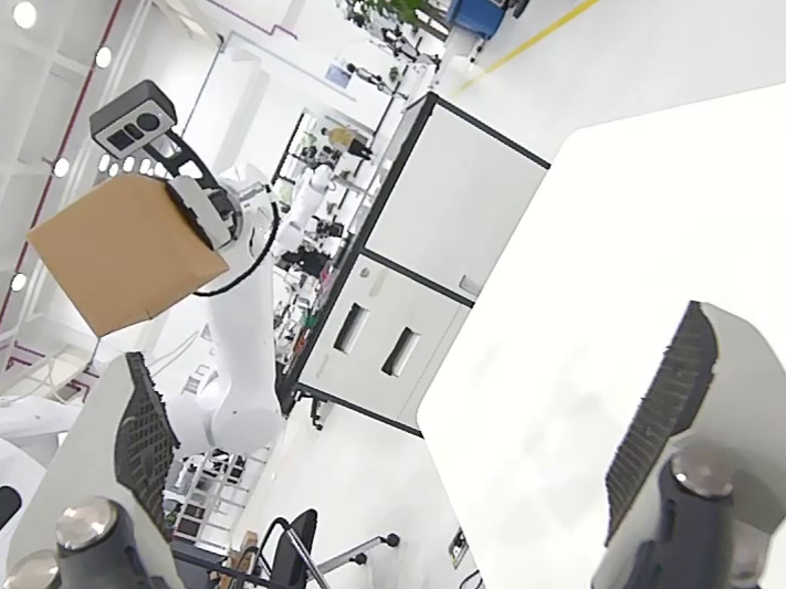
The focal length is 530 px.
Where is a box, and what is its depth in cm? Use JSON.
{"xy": [123, 253], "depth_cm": 32.8}
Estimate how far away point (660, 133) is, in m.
0.66
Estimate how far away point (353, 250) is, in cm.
120.4
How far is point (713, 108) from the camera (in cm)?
57.6
